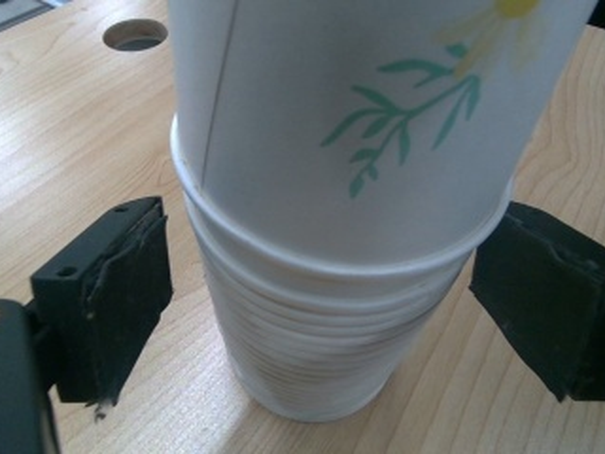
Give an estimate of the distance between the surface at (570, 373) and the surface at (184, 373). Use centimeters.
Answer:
13.8 cm
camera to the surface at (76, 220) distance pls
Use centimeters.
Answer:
20.7 cm
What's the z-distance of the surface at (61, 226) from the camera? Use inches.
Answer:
8.1 in
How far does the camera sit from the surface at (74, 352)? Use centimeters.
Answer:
6.7 cm
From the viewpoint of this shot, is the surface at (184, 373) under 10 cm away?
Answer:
no
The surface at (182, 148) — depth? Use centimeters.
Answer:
6.7 cm
